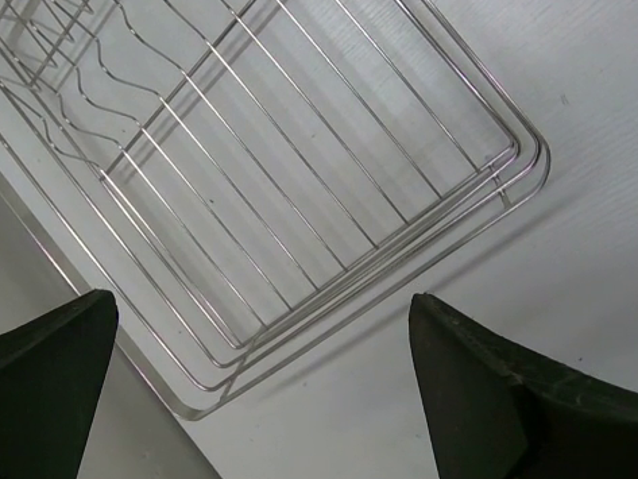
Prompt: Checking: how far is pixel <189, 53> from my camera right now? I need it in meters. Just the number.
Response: 0.423

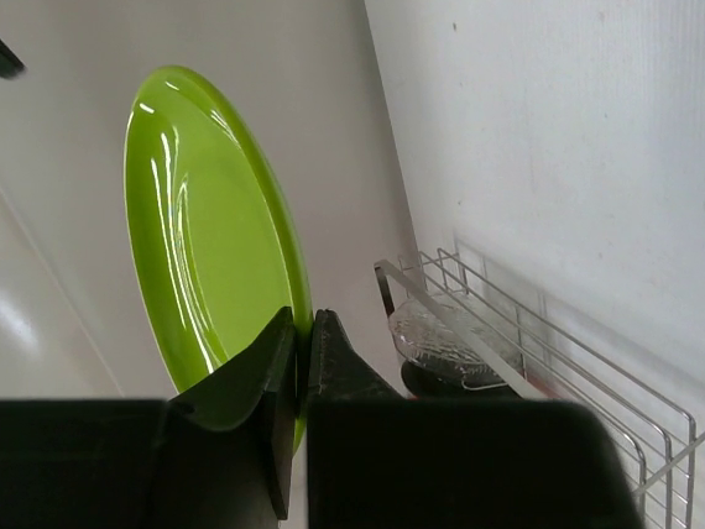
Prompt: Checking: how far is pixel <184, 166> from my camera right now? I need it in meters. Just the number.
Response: 0.195

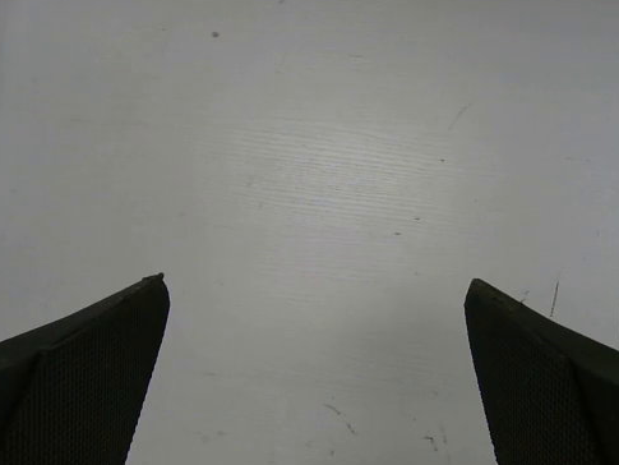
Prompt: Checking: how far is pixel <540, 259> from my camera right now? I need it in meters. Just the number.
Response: 0.415

